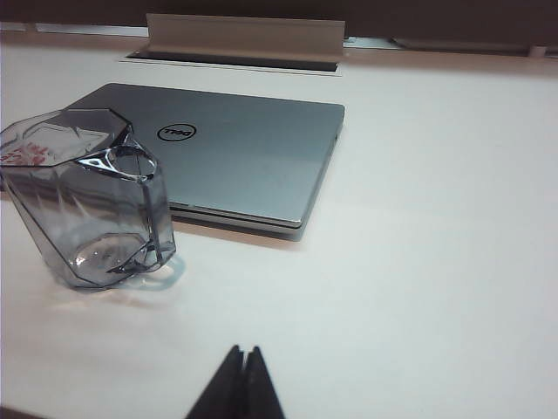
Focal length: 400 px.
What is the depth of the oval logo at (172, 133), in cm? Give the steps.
True size ~ 4.0 cm
Endpoints: (157, 136), (196, 129)
Apparent size = sqrt((196 - 157)**2 + (136 - 129)**2) = 40 px
Distance from the camera = focal length * true size / apparent size = 400 * 4.0 / 40 = 40.0 cm
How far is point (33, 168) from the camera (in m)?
0.21
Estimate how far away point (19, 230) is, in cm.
32.5
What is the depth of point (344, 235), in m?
0.31
